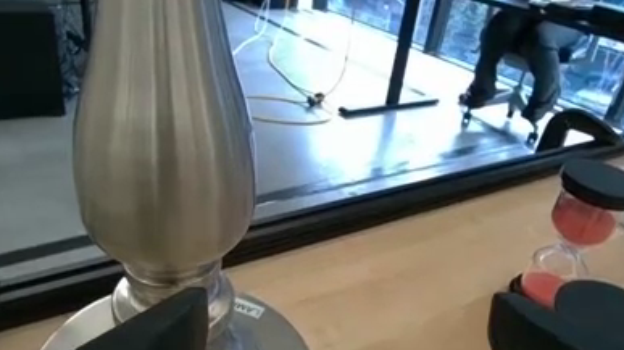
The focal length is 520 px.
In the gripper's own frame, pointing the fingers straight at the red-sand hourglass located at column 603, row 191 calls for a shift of 15.8 cm to the right and 2.7 cm down.
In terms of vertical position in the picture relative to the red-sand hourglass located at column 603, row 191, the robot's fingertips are further down.
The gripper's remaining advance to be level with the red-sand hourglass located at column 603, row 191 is 18.0 cm.
